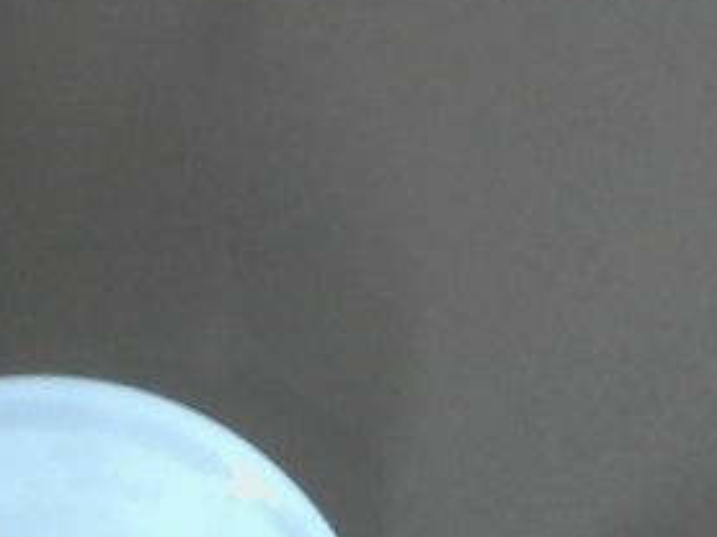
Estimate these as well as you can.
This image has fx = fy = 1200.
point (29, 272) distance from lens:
7.3 inches
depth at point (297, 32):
7.6 inches
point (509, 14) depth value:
7.9 inches
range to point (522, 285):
7.9 inches
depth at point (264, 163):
7.6 inches
